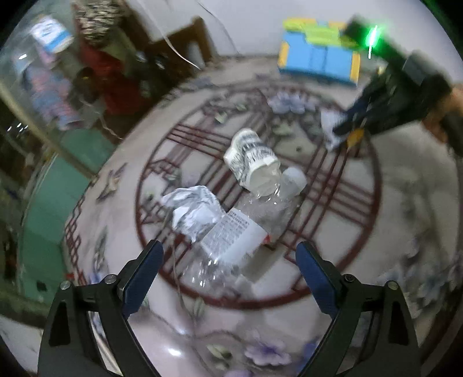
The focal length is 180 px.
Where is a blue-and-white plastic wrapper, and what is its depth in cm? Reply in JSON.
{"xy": [196, 207], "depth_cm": 19.9}
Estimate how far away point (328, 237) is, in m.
0.178
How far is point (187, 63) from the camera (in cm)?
65.7
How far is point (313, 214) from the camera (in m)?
0.198
